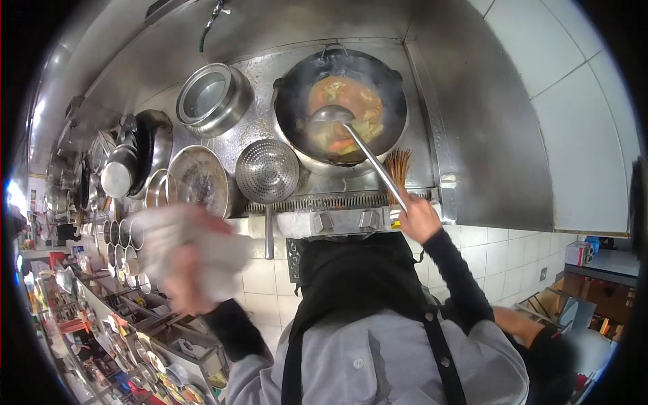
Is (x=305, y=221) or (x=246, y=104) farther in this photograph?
(x=246, y=104)

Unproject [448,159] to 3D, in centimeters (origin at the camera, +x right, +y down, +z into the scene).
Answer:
(47.0, -18.8, 70.5)

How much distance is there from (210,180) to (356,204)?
0.553 meters

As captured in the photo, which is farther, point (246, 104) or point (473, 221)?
point (246, 104)

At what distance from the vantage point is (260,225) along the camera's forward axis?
0.747 meters

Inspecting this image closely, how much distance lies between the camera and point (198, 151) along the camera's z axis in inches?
23.03

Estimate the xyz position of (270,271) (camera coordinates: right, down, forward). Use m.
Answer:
(-0.472, 0.509, 1.559)

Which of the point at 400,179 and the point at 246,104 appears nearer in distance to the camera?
the point at 400,179

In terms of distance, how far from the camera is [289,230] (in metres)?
0.748

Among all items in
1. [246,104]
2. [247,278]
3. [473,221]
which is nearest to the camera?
[473,221]

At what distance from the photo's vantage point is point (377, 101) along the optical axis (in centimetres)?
67.7

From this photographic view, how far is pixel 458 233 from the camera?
1.490 m

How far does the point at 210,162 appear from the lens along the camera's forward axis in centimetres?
60.6

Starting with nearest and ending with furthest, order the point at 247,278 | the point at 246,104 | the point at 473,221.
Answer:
the point at 473,221 < the point at 246,104 < the point at 247,278

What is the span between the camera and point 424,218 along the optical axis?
0.389 metres

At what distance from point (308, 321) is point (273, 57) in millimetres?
1119

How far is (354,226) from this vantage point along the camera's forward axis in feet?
2.348

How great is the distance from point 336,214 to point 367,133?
1.007 feet

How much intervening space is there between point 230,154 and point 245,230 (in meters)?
0.351

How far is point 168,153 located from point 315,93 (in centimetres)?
85.5

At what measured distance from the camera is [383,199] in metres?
0.808

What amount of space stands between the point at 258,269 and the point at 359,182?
1.160 m

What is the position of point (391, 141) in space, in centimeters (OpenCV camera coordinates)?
(19.7, -21.1, 62.0)
